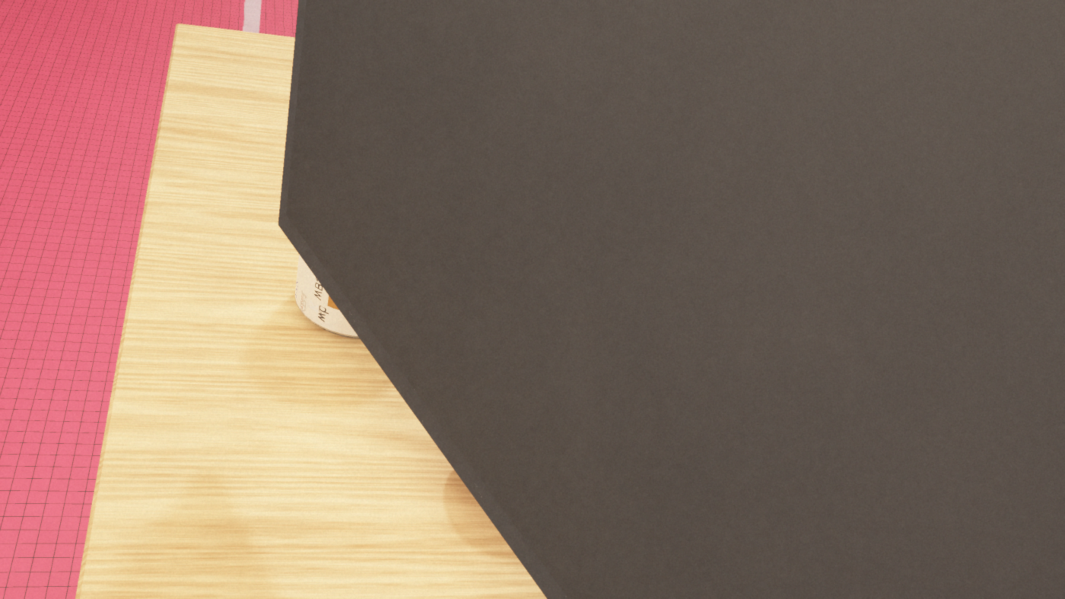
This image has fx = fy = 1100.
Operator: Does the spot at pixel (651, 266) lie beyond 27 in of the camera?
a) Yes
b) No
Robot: b
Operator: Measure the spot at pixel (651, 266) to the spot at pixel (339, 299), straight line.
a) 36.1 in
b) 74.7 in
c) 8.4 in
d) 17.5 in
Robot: c
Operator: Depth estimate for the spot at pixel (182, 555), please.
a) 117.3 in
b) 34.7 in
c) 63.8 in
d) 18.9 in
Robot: d
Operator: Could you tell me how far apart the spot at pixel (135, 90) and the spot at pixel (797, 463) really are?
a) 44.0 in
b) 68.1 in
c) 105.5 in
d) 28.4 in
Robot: c
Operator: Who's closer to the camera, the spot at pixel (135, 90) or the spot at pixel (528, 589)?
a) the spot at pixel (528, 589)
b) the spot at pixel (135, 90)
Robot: a
